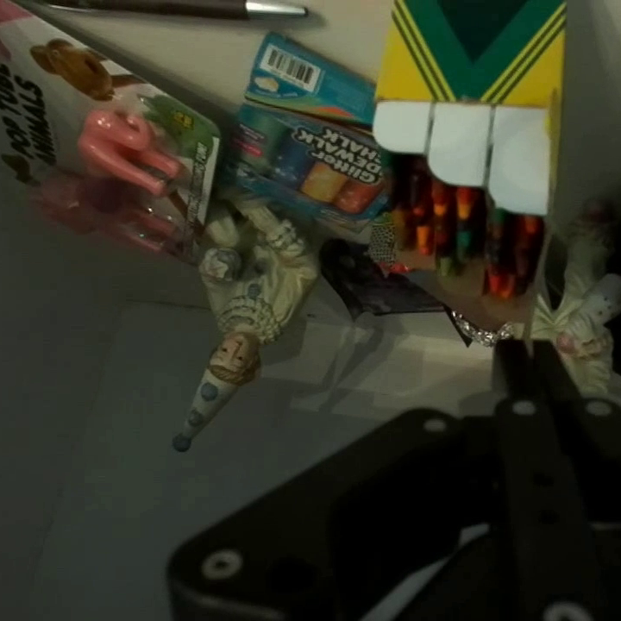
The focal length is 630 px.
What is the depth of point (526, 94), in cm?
19.0
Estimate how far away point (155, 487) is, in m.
0.56
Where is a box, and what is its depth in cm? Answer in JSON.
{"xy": [300, 83], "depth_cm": 27.7}
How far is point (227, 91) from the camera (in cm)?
32.1
